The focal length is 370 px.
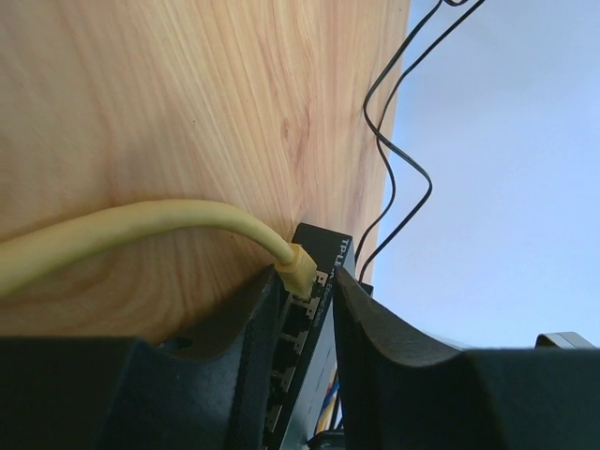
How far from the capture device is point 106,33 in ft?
0.17

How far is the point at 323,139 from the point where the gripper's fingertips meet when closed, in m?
0.07

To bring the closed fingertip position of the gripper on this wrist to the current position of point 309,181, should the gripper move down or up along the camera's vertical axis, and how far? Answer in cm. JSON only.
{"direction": "up", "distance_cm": 4.2}

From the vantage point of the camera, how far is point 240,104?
9.3cm

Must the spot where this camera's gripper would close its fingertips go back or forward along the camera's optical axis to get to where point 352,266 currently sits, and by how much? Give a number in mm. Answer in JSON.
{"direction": "forward", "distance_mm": 27}

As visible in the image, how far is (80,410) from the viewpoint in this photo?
0.099 feet

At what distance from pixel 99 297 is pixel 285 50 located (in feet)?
0.28

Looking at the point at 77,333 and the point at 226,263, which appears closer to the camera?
the point at 77,333

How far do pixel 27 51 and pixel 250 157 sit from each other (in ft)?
0.21

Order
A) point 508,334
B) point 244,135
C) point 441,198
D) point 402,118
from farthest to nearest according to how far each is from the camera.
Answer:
point 508,334
point 441,198
point 402,118
point 244,135

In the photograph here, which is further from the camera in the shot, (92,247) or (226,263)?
(226,263)

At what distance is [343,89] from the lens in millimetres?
182

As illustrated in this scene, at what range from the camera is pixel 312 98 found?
0.14 m

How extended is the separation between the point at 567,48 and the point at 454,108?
0.10m

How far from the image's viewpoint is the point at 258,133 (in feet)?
0.35

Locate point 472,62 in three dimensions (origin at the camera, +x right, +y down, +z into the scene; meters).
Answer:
(0.156, -0.155, 0.339)

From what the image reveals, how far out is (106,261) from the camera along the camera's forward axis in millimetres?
64

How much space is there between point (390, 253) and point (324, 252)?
52.1cm

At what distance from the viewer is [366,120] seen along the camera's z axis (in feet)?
0.77

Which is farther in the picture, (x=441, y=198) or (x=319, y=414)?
(x=441, y=198)

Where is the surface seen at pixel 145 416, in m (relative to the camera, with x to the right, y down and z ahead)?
(-0.015, 0.018, 0.034)

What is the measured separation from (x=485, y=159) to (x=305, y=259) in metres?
0.37

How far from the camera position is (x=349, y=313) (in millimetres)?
98

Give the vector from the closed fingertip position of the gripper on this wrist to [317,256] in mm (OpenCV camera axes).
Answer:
(6, -8, 7)

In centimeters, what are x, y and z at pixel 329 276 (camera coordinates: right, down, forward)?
(0.9, 2.0, 15.0)

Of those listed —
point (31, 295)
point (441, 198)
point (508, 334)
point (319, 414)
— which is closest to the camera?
point (31, 295)

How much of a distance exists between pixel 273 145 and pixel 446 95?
318 millimetres
